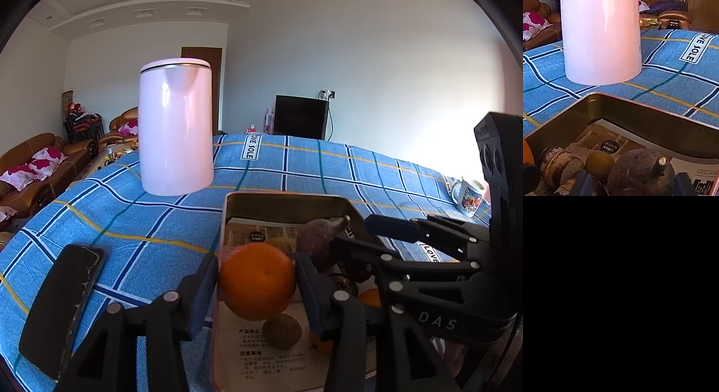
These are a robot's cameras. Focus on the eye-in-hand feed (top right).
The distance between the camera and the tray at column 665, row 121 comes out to 19.9 cm.
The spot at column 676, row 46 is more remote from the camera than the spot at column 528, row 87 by 5.4 cm.
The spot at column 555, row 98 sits 31.2 cm from the camera.
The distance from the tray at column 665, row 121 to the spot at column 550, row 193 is 12.1 cm.
